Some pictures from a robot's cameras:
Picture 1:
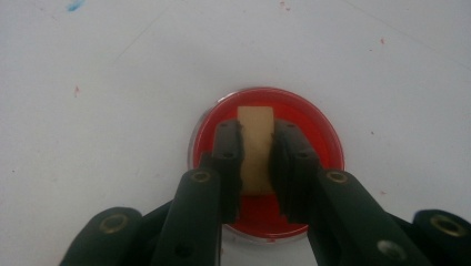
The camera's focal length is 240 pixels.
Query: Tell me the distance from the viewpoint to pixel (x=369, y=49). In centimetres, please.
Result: 16.8
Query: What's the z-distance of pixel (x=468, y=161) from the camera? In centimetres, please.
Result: 15.0
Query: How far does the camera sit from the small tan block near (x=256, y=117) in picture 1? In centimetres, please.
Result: 10.0
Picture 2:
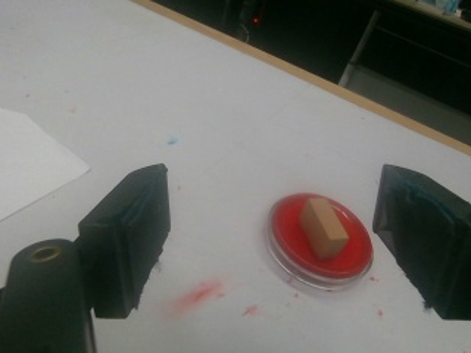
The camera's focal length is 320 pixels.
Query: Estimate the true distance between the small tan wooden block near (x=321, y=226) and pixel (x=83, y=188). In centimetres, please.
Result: 16.8
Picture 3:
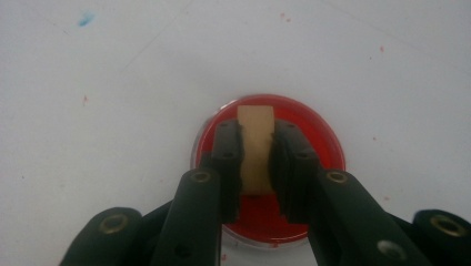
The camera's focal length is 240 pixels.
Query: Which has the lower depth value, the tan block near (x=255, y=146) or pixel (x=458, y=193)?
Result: tan block near (x=255, y=146)
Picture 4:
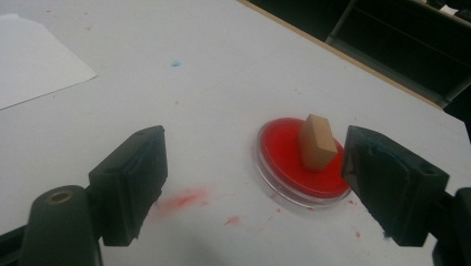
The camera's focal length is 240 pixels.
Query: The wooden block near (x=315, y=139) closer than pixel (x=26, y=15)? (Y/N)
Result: Y
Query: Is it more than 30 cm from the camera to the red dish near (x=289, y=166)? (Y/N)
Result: N
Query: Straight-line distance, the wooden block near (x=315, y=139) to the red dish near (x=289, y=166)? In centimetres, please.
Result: 2.6
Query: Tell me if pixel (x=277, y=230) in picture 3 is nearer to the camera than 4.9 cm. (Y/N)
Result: N
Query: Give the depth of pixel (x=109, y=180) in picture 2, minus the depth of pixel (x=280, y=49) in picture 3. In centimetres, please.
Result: 7.6
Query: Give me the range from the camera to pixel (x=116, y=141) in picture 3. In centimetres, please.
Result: 13.4
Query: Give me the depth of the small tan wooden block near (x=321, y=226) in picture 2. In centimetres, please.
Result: 20.7
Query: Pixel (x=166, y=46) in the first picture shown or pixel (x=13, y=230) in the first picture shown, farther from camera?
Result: pixel (x=166, y=46) in the first picture shown
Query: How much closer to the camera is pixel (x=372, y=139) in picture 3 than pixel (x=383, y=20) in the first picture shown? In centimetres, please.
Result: 2.9
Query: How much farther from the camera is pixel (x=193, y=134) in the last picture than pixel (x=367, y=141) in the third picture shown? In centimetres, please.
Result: 3.7
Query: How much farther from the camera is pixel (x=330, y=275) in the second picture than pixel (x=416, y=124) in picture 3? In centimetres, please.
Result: 4.8
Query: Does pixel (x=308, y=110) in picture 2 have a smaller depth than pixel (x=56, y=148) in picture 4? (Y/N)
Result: N
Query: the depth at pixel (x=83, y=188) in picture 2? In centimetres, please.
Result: 23.0
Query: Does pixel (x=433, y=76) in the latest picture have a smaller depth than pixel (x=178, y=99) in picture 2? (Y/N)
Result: N
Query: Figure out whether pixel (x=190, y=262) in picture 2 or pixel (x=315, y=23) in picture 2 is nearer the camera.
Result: pixel (x=190, y=262) in picture 2
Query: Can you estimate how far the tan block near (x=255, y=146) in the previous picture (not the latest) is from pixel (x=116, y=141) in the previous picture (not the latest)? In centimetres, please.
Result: 8.3
